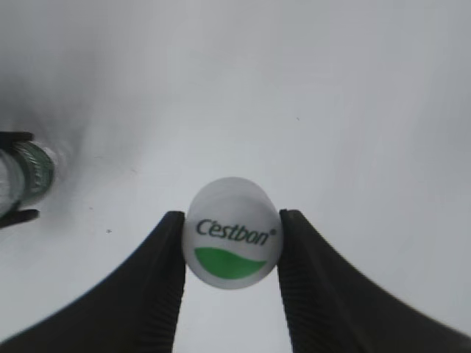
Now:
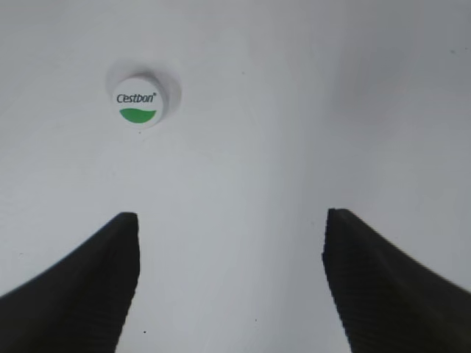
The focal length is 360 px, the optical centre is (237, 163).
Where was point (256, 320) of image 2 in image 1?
out of view
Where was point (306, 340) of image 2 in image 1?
out of view
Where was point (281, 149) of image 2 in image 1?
hidden
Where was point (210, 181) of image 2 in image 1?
hidden
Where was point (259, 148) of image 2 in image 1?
hidden
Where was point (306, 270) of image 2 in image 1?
out of view
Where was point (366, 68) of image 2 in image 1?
[413, 236]
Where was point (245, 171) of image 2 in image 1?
hidden
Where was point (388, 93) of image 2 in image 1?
[424, 255]
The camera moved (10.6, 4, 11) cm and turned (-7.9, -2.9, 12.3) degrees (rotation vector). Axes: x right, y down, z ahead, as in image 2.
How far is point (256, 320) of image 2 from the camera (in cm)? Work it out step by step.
Same point in image 1: out of view, so can't triangulate
Depth ≈ 26.5 cm
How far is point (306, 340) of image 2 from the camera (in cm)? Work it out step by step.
Same point in image 1: out of view, so can't triangulate
Depth ≈ 26.9 cm
